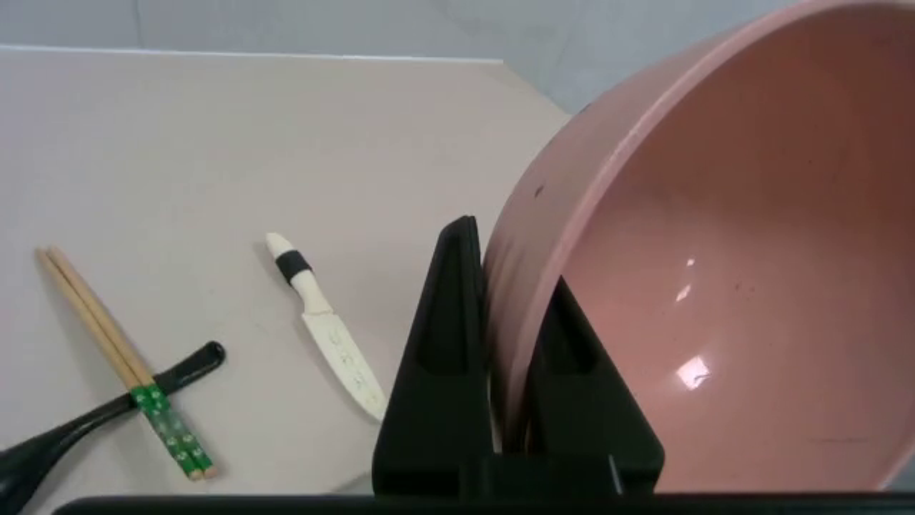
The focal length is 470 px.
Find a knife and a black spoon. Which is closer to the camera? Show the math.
Knife: at (328, 332), depth ≈ 37.6 cm
Black spoon: at (86, 421), depth ≈ 26.9 cm
Depths: 26.9 < 37.6
Closer to the camera: black spoon
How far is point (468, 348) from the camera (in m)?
0.080
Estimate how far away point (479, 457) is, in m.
0.064
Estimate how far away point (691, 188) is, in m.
0.145
